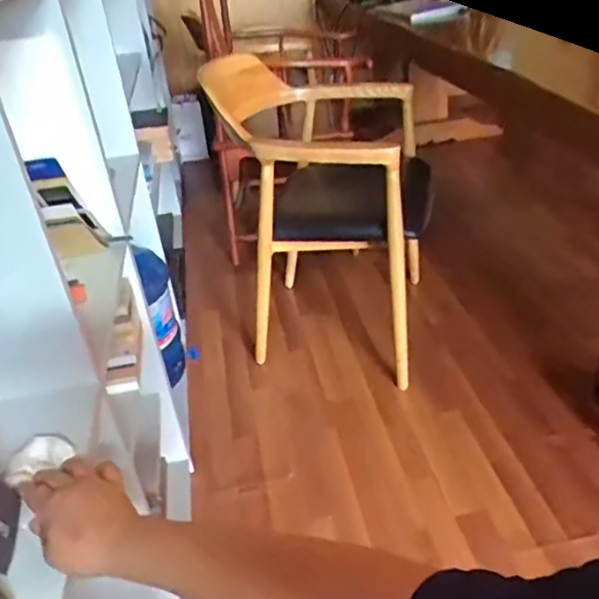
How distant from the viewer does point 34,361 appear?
67.6cm

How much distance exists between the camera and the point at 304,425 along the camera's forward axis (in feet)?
4.82

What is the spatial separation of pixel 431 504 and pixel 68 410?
86.2 centimetres

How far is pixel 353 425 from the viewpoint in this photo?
1.54 meters

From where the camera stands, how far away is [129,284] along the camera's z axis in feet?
3.50

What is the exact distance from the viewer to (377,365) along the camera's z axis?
167.6 centimetres

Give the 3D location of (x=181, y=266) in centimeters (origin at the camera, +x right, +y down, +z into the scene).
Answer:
(-43.5, -12.1, 216.1)

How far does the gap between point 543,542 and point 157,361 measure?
33.82 inches

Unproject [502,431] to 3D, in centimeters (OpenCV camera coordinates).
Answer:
(49.4, 32.1, 143.4)

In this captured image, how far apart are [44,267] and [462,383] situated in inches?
49.34

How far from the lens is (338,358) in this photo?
1677 millimetres

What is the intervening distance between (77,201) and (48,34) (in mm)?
240

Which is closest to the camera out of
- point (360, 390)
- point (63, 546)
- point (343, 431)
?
point (63, 546)

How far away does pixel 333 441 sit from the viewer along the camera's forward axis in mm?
1412

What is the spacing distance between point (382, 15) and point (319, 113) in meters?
0.49

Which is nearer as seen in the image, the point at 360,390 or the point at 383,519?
the point at 383,519

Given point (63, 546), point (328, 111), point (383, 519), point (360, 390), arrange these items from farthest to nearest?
point (328, 111), point (360, 390), point (383, 519), point (63, 546)

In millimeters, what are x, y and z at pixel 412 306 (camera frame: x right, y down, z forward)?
(337, 20, 1750)

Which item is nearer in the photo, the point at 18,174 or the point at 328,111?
the point at 18,174

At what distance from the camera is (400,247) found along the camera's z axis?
137.7 cm

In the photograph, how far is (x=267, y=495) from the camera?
1347mm

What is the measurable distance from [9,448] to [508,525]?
985mm
